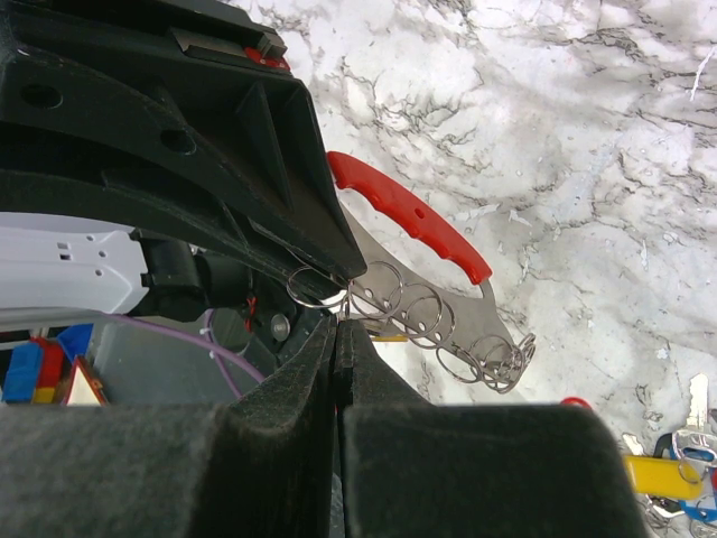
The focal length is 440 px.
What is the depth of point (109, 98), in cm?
11.1
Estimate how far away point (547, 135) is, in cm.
31.6
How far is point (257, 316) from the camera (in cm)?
51.8
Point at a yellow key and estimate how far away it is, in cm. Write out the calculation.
Pixel: (670, 479)
Endpoints: (660, 496), (664, 459)
Size in the image = √((664 − 660)² + (496 − 459)²) = 37 px
True size ≈ 2.2 cm
Depth = focal length × true size ÷ size in the image = 440 × 2.2 ÷ 37 = 26.2 cm
